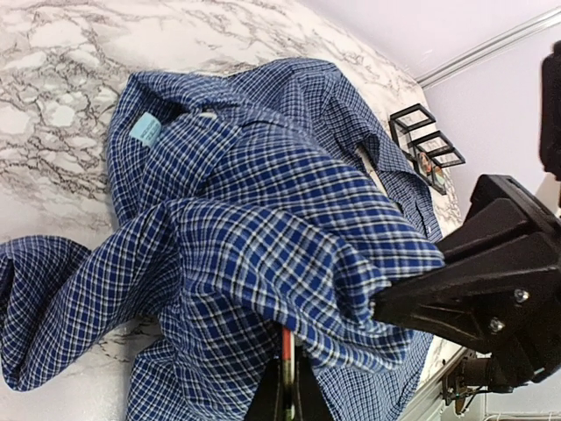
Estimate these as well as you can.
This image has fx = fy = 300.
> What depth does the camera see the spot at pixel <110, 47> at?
22.2 centimeters
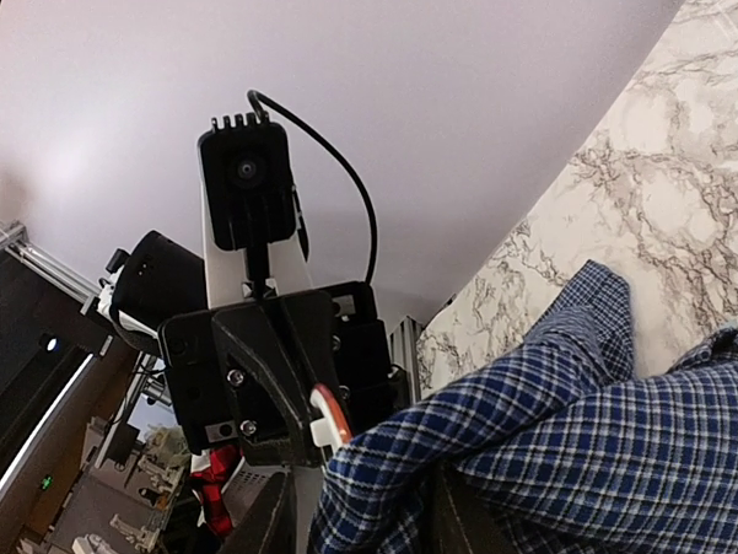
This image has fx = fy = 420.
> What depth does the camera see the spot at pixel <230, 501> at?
73.3 centimeters
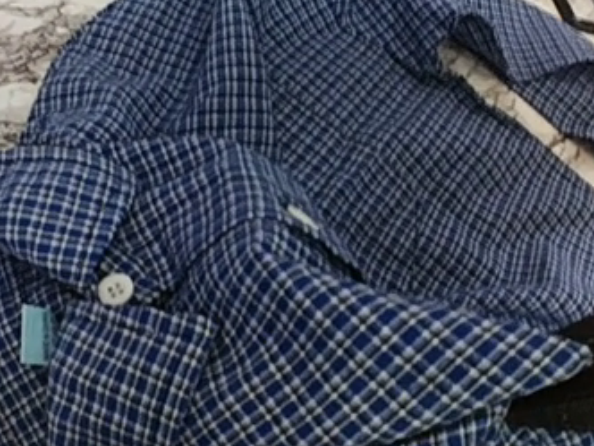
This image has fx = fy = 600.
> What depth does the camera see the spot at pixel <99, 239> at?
19.4 centimeters
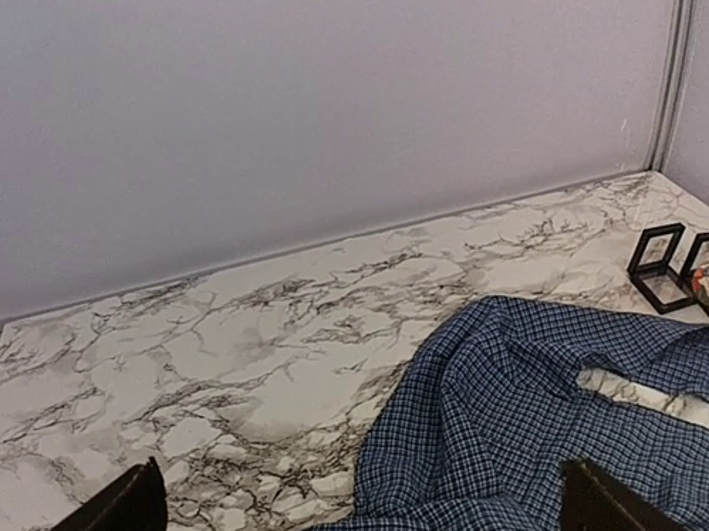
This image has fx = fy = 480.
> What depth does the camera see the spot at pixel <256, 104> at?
53.4 centimeters
